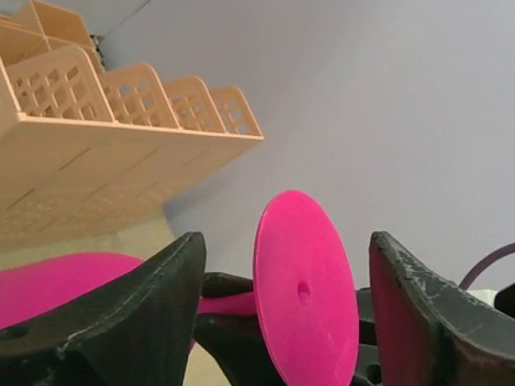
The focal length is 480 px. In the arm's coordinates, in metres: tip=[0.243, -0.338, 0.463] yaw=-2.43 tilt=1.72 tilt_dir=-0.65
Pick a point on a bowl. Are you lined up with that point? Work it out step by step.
Bowl: at (22, 295)
Spot straight below the gripper: (265, 254)
Error right in the image ~ -0.019 m
Error up in the image ~ 0.038 m (measured in the arm's xy plane; from this camera angle, the point appears below the landing spot)
Image right, in the arm's axes = (cos(yaw), sin(yaw)) = (cos(-2.43), sin(-2.43)) = (-0.757, -0.653)
Image up, in the arm's axes = (-sin(yaw), cos(yaw)) = (0.653, -0.757)
Move = error right * image right + error up * image up = -0.019 * (-0.757, -0.653) + 0.038 * (0.653, -0.757) = (0.039, -0.016) m
Goal = tip + move = (0.243, -0.338) + (0.039, -0.016) = (0.282, -0.354) m
Length of the move = sqrt(0.039**2 + (-0.016)**2) = 0.042 m
Lined up (within 0.02 m)? 0.042 >= 0.02, so no
